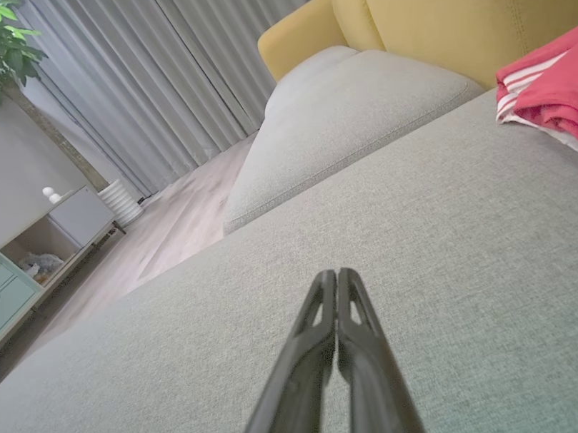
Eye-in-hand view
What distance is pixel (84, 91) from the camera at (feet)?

12.2 feet

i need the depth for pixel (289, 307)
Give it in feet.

0.8 feet

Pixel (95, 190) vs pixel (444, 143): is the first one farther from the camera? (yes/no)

Yes

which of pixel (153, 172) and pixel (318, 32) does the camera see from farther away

Pixel (153, 172)

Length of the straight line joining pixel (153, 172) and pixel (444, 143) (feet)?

13.2 feet

